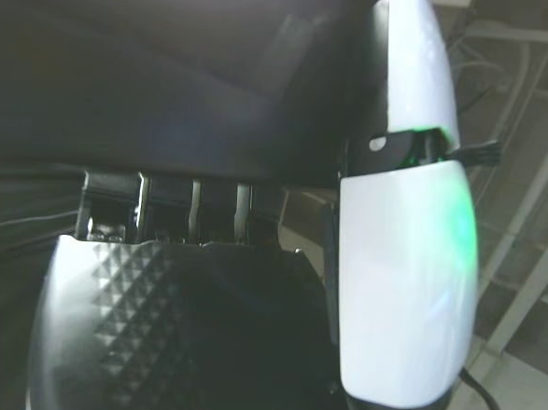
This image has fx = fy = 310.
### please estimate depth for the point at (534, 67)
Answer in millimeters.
1713 millimeters

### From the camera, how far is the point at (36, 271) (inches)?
22.3 inches

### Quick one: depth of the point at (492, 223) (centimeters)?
202.7 centimeters

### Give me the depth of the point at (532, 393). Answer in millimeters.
2047 millimeters

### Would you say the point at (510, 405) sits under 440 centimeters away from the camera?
Yes

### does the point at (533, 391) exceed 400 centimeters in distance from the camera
No

